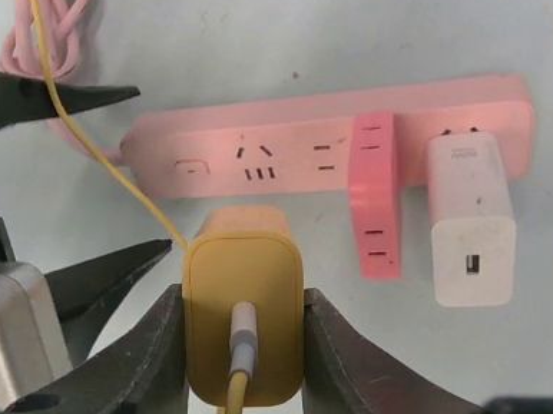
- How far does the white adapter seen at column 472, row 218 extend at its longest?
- 7.5 cm
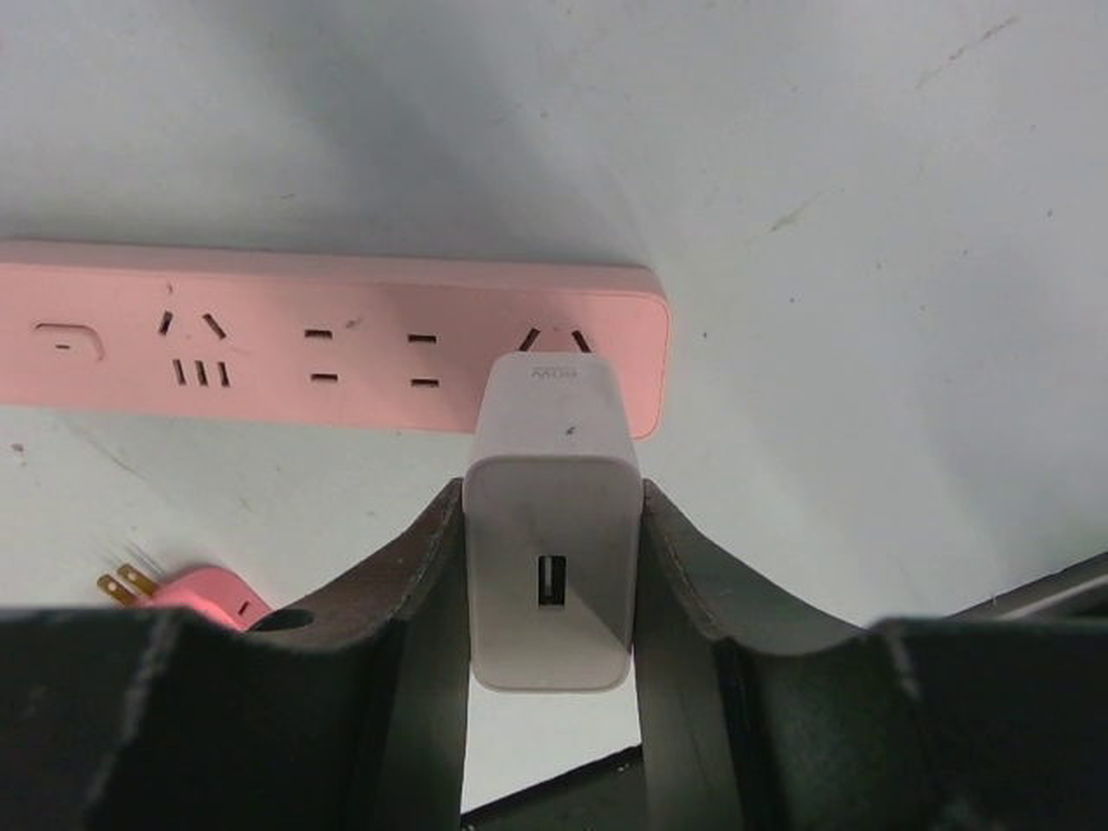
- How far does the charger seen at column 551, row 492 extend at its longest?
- 7.3 cm
